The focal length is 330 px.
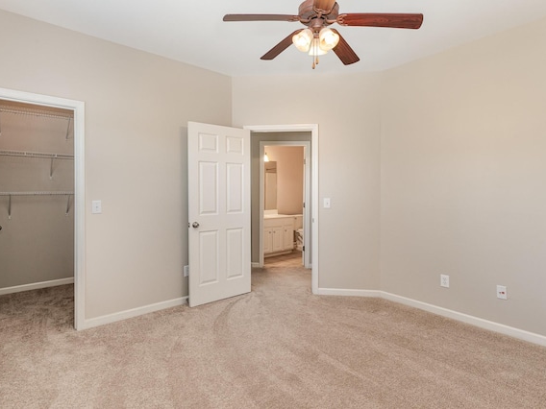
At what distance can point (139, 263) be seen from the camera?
3250mm

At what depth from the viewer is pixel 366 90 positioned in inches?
150

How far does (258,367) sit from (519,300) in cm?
227

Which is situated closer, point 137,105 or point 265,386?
point 265,386

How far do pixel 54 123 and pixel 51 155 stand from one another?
1.53 feet

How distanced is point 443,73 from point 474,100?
430 mm

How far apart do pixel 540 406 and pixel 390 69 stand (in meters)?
3.22

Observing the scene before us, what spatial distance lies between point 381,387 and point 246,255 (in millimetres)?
2193

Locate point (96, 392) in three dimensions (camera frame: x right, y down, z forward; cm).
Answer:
(-107, 114, 196)

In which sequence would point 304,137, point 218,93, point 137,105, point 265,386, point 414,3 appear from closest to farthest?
point 265,386 → point 414,3 → point 137,105 → point 218,93 → point 304,137

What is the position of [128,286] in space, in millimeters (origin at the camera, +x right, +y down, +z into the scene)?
(-1420, 805, 3179)

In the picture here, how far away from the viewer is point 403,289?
12.0 ft

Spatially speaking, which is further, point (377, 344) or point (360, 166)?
point (360, 166)

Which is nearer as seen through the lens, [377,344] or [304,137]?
[377,344]

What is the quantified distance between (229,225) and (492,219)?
8.47 ft

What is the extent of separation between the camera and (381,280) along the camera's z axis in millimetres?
3856

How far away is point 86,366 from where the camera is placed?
2.25m

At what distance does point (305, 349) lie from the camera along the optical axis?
252 centimetres

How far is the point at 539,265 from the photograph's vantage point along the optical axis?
2706 millimetres

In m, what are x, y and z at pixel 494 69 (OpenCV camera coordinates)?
(1.94, -1.18, 2.92)

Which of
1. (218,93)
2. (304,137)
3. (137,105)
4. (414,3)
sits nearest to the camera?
(414,3)

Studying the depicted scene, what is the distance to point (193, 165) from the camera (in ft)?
11.2

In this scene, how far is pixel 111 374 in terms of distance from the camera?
2150 millimetres
